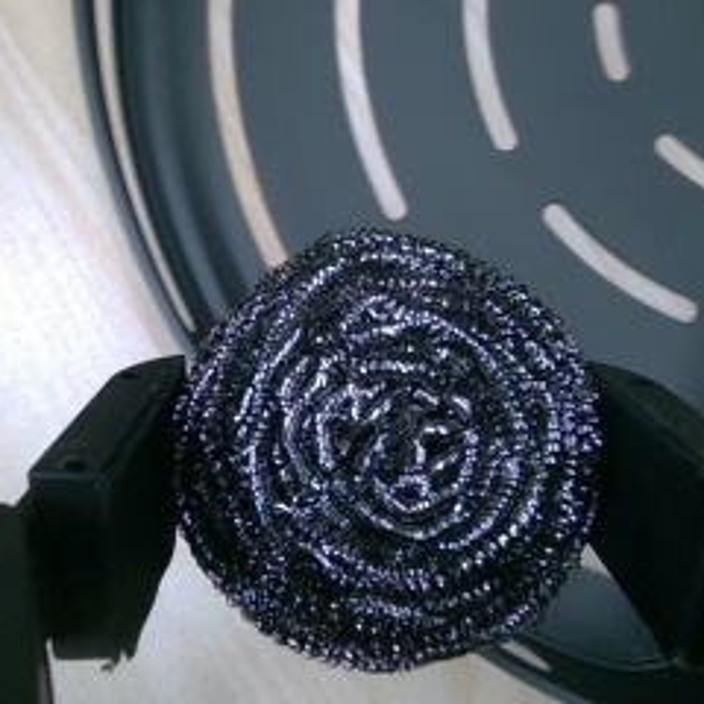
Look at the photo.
1. Planning a pinch grasp: is the round steel scourer at (x=388, y=438) narrower than the 2 cm finger gap? Yes or no?
no
